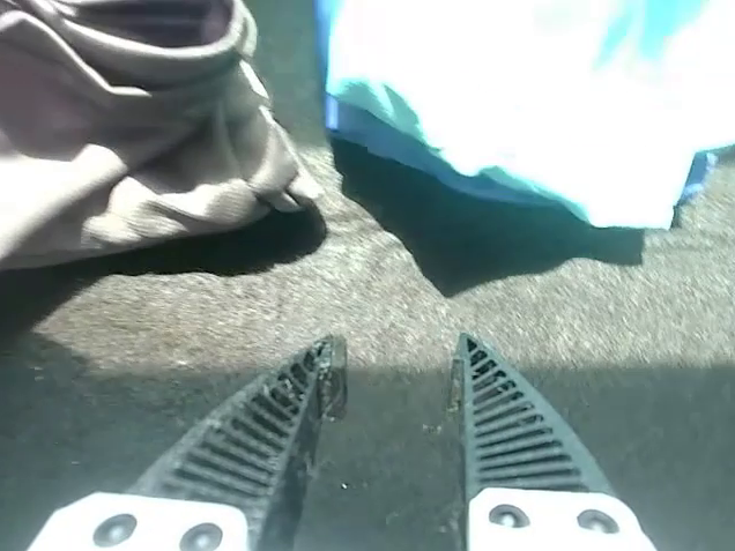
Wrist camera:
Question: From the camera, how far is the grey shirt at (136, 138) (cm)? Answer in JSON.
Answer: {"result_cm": 17.2}

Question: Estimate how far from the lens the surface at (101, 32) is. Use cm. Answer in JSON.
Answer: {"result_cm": 14.1}

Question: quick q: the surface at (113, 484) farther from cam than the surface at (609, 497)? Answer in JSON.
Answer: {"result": true}

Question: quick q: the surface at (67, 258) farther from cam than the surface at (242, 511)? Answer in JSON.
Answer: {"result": true}

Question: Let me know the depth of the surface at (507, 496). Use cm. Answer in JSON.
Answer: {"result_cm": 7.9}

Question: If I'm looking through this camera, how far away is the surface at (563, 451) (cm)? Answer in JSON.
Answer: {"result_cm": 9.3}

